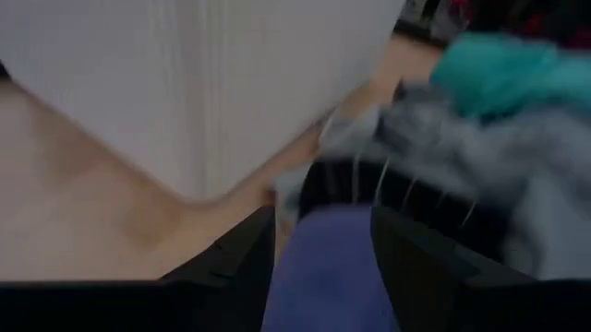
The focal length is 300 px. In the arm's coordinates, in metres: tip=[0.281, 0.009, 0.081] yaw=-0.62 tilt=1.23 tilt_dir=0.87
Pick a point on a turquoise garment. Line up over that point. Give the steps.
Turquoise garment: at (501, 74)
Spot straight below the gripper: (293, 294)
Gap right in the picture ≈ 0.164 m
Gap up in the picture ≈ 0.176 m
Picture right, in the arm's axes = (cos(yaw), sin(yaw)) = (cos(-0.62), sin(-0.62)) = (0.814, -0.581)
Picture up, in the arm's axes = (-sin(yaw), cos(yaw)) = (0.581, 0.814)
Move = gap right · picture right + gap up · picture up = 0.164 · (0.814, -0.581) + 0.176 · (0.581, 0.814) = (0.236, 0.048) m
New position = tip + move = (0.281, 0.009) + (0.236, 0.048) = (0.517, 0.057) m
Distance to move = √(0.236² + 0.048²) = 0.241 m
Lined up already (within 0.02 m)? 0.241 ≥ 0.02, so no
